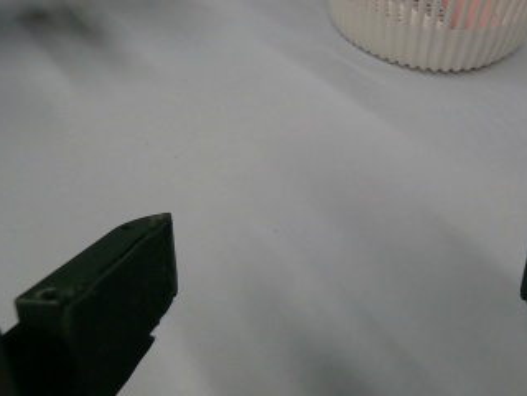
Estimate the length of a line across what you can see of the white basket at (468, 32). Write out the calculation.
Actual size ≈ 11.6 cm
Edge pixels: (345, 35), (524, 35)
Size in the image = 524 − 345 = 179 px
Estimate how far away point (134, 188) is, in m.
0.194
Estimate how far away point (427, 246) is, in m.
0.162
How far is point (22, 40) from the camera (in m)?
0.300
